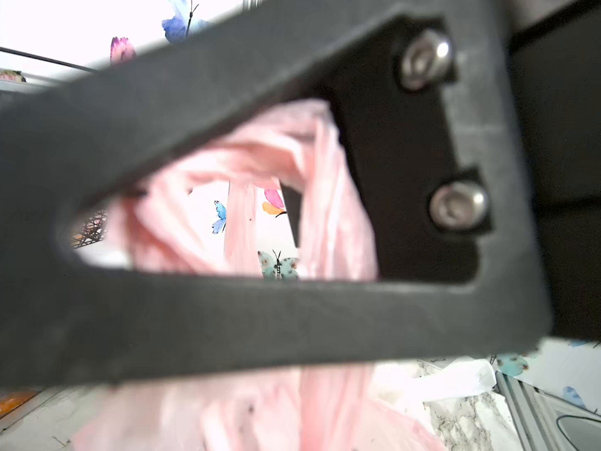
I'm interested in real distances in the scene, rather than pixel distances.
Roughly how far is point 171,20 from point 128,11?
0.085 meters

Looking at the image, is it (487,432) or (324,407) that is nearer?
(324,407)

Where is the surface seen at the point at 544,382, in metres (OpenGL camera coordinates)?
(0.536, -0.326, -0.630)

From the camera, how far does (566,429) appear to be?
547 millimetres

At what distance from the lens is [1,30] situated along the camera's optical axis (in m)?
0.302

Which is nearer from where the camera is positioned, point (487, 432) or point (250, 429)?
point (250, 429)

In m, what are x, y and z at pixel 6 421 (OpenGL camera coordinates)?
(-0.406, -0.254, -0.357)

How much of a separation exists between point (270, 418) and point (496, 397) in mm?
746

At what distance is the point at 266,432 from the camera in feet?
0.131

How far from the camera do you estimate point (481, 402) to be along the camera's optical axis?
0.566 m

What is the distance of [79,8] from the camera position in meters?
0.367

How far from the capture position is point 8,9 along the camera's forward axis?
1.002ft

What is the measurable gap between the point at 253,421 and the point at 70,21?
0.510m

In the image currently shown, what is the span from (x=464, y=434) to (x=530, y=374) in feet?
0.910

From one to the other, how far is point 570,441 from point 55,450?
839 mm

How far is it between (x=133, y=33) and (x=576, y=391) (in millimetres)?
1052

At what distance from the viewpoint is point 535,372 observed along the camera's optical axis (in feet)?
2.084

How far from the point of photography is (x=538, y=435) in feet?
1.698

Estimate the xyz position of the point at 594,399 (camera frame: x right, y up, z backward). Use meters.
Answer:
(0.607, -0.338, -0.594)

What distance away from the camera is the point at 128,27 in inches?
16.93
